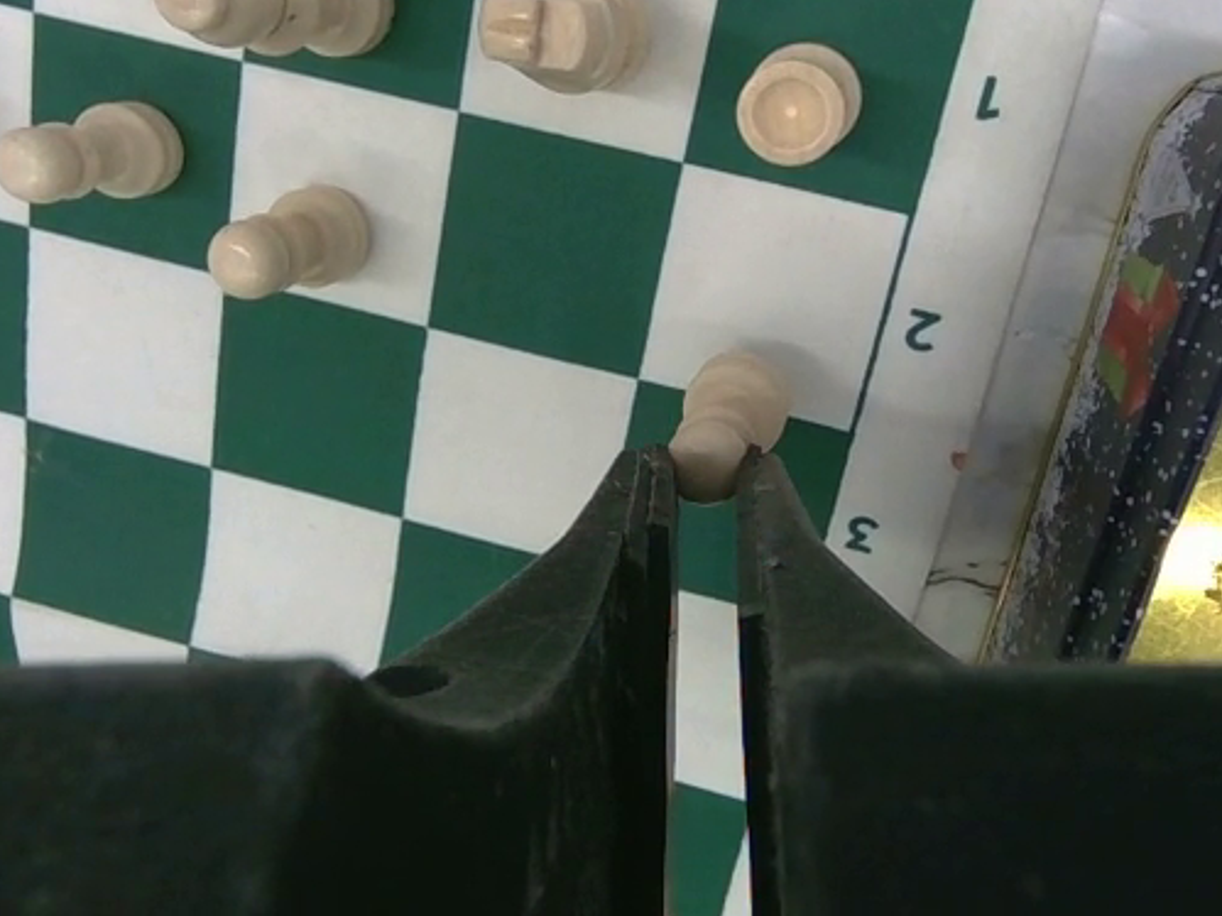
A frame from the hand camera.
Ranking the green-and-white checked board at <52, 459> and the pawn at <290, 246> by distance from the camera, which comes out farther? The green-and-white checked board is deeper.
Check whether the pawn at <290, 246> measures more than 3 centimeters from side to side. No.
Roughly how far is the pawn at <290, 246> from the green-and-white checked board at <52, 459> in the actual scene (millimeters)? I get 81 millimeters.
